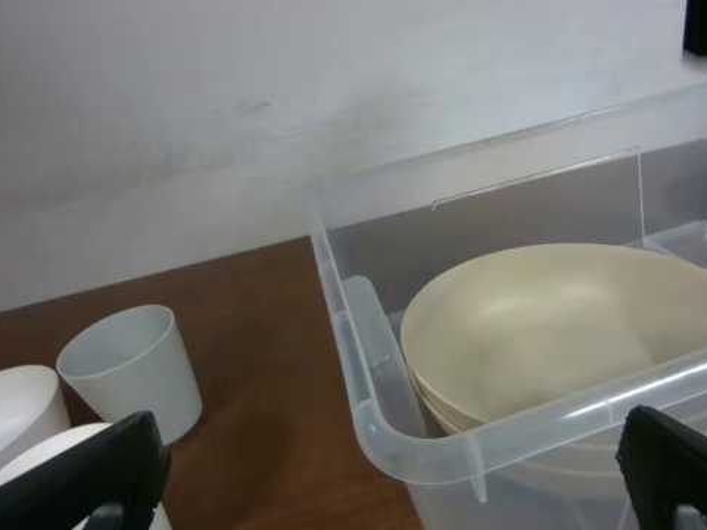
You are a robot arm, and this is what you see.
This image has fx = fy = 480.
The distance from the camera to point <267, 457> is 322mm.
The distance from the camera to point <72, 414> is 411mm.
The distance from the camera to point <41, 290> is 624mm.
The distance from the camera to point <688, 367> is 142mm.
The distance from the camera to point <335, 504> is 278mm.
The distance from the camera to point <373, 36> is 528mm.
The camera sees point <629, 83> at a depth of 576mm.
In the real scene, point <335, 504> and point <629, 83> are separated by 598mm, point to point.
